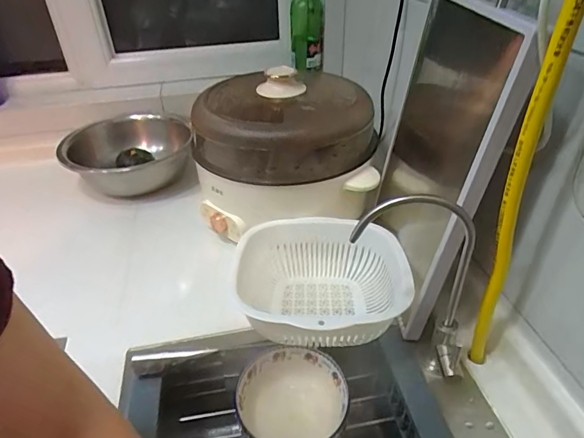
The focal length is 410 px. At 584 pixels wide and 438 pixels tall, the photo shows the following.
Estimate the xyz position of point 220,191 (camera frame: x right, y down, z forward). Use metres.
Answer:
(-0.123, -0.047, 0.705)

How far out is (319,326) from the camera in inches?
18.79

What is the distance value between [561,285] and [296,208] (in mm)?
389

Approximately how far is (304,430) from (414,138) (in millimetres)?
489

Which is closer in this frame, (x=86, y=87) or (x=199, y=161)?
(x=199, y=161)

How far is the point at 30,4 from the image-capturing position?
36.57 inches

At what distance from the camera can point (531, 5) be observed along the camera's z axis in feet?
1.54

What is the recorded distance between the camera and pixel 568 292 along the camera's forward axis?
1.527ft

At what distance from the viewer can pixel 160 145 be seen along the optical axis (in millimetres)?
981

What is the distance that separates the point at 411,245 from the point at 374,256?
0.10m

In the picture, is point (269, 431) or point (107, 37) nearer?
point (269, 431)

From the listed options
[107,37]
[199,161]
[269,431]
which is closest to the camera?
[269,431]

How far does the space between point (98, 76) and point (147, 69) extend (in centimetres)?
12.9

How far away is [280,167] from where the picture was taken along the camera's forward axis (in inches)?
26.67

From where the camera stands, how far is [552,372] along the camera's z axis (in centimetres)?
47.7

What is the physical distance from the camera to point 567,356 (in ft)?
1.53

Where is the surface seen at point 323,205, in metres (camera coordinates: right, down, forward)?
(0.054, -0.022, 0.708)

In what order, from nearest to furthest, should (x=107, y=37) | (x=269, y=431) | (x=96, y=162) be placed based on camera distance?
(x=269, y=431) → (x=96, y=162) → (x=107, y=37)

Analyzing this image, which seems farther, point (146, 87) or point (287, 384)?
point (146, 87)

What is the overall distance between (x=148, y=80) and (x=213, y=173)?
1.802 ft

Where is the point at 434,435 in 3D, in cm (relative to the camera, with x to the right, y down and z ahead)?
(16.9, 25.5, 48.8)

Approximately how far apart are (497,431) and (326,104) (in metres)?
0.58

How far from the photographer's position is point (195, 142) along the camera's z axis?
2.323 ft
